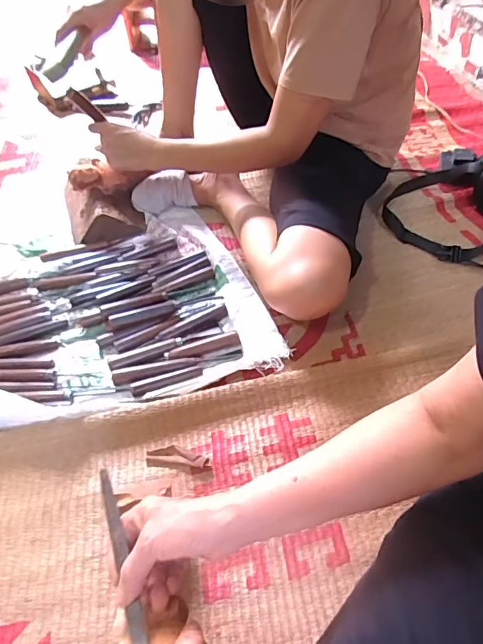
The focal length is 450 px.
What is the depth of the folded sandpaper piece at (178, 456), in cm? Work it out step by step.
Edges: (146, 452), (209, 462)
True size ≈ 8.4 cm
Size in pixels = √((209 - 146)² + (462 - 452)²) = 64 px
Distance from the camera = focal length × true size / size in pixels = 450 × 8.4 / 64 = 59.1 cm
